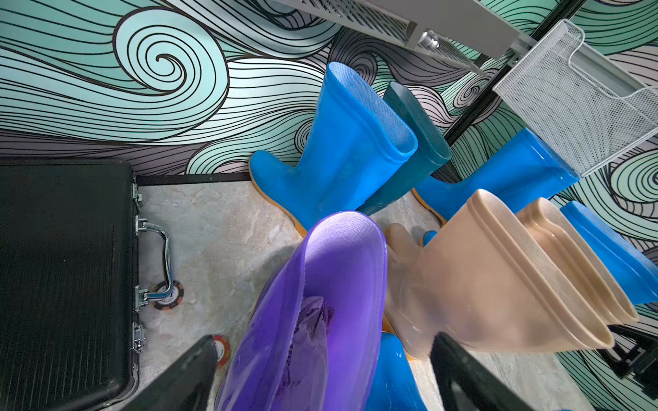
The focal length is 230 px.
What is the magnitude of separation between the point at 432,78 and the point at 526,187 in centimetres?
31.8

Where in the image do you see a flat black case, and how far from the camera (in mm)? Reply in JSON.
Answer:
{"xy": [64, 277], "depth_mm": 251}

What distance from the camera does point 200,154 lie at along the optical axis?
449mm

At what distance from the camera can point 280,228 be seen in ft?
1.498

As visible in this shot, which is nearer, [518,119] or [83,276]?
[83,276]

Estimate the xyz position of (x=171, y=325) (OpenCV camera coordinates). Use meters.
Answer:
(-0.207, 0.146, 0.311)

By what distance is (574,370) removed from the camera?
1.874 ft

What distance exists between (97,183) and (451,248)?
0.484m

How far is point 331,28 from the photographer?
1.246ft

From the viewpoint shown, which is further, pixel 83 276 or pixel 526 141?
pixel 526 141

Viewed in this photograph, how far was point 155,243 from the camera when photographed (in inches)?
13.99

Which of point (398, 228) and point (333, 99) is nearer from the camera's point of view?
point (333, 99)

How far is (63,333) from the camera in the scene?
0.747ft

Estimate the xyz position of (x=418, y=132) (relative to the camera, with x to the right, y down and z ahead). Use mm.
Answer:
(123, -95, 303)

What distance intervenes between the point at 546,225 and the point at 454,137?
19.87 inches

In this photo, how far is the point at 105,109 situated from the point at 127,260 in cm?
21.8

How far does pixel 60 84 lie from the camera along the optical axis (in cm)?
29.8

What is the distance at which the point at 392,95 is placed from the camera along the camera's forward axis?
35.0cm

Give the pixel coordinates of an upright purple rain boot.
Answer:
(339, 266)
